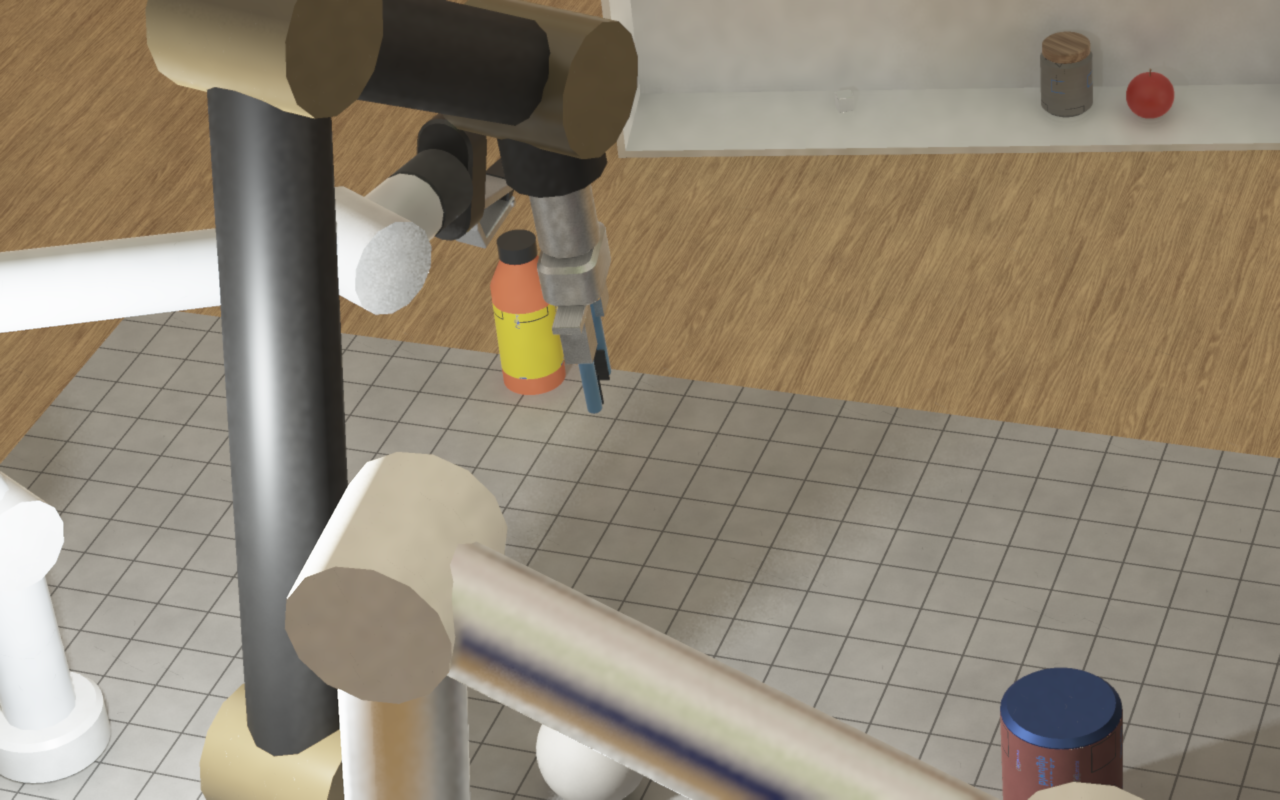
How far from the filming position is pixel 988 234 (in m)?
3.877

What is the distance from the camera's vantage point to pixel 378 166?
13.614 feet

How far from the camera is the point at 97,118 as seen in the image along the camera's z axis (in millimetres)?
4327

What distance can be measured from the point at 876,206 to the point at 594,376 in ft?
6.302

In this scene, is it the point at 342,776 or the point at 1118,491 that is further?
the point at 1118,491

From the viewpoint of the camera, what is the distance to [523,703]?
1583 mm

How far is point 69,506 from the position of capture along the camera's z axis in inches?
92.25

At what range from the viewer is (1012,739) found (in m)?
1.887

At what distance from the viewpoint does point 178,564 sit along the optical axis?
89.45 inches

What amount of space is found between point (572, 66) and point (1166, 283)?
6.480 ft

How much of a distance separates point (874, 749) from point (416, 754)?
26.3cm

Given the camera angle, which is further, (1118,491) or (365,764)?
(1118,491)

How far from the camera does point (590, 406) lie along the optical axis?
2089 mm

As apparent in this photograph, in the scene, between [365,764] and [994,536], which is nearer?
[365,764]

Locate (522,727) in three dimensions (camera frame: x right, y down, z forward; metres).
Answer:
(-0.079, 0.220, 2.090)

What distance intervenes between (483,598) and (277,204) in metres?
0.270

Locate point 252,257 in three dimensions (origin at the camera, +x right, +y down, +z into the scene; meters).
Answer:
(-0.214, -0.079, 1.723)
